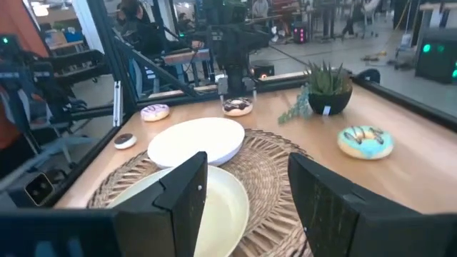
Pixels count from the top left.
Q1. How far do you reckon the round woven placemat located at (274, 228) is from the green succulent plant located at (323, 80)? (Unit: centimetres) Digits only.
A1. 35.4

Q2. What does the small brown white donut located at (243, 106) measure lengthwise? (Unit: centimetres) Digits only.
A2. 8.1

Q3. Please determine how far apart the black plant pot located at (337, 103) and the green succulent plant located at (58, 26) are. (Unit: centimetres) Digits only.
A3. 422.5

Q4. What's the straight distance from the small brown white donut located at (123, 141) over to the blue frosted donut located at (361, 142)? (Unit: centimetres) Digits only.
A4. 49.8

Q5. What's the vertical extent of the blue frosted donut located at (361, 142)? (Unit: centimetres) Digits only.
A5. 2.9

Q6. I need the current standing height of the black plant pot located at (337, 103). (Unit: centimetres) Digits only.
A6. 4.9

